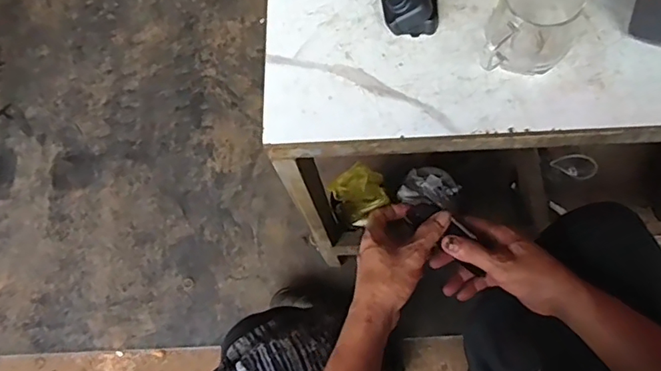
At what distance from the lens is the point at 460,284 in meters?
0.607

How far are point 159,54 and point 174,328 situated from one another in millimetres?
652

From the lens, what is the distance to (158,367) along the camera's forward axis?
3.516ft

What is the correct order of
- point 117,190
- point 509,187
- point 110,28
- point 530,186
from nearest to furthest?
point 530,186
point 509,187
point 117,190
point 110,28

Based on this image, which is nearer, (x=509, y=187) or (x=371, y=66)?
(x=371, y=66)

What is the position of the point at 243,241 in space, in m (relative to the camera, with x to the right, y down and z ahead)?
(-0.179, 0.117, 1.119)

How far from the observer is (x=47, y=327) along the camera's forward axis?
3.615 ft

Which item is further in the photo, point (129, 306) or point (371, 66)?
point (129, 306)

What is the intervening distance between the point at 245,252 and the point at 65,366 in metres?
0.417

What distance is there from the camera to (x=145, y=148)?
123.1 cm

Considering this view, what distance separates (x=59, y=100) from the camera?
4.240 feet

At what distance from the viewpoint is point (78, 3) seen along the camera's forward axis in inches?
54.54

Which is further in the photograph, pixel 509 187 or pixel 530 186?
pixel 509 187

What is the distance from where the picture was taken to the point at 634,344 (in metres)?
0.470

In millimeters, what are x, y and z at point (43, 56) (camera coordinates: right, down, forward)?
(-696, -314, 1340)

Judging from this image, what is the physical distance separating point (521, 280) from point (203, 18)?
3.550ft

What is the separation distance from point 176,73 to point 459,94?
920 mm

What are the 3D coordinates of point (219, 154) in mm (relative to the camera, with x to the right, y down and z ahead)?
(-248, -70, 1214)

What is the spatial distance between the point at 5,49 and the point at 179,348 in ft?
2.869

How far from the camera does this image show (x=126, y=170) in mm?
1220

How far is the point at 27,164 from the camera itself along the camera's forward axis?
4.079 ft

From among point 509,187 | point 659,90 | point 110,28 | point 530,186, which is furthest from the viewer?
point 110,28

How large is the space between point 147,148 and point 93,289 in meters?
0.326
